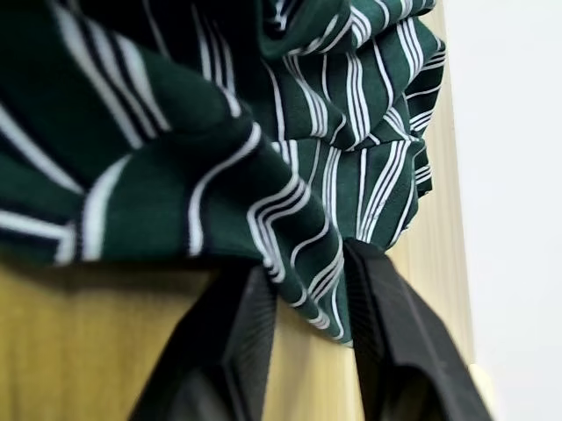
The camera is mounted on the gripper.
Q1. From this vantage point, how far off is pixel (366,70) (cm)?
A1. 13.5

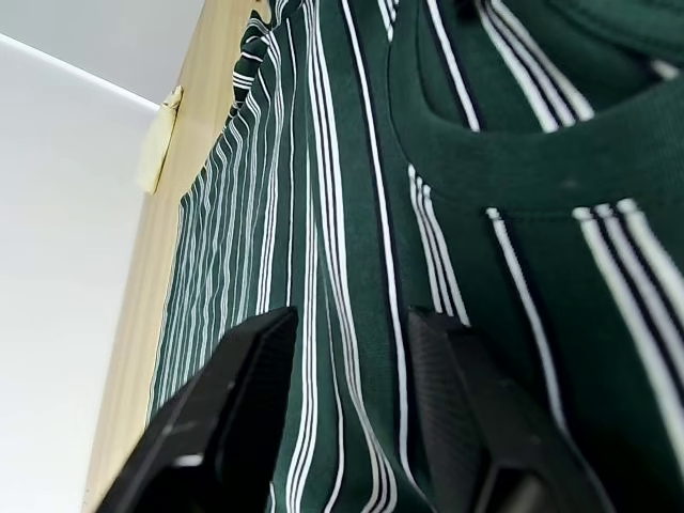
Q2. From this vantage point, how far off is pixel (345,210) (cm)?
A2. 14.1

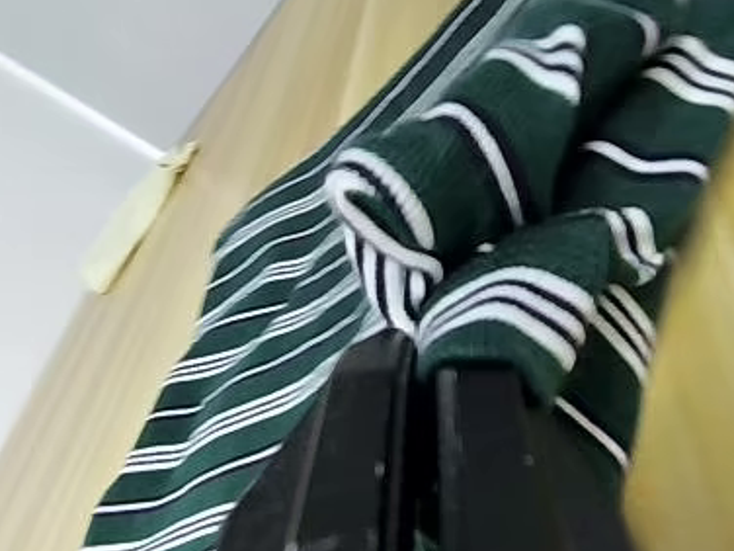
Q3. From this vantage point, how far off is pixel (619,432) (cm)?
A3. 10.4

